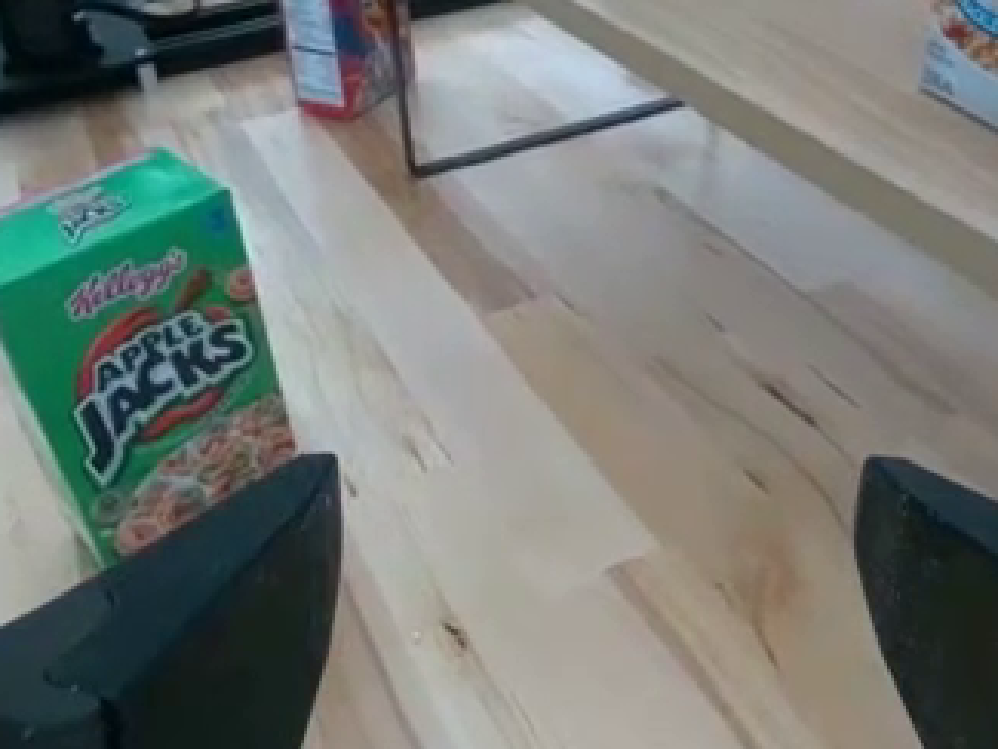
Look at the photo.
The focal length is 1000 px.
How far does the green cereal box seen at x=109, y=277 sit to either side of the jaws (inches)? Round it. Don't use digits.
five inches left
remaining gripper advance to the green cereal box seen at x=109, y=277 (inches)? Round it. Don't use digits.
six inches
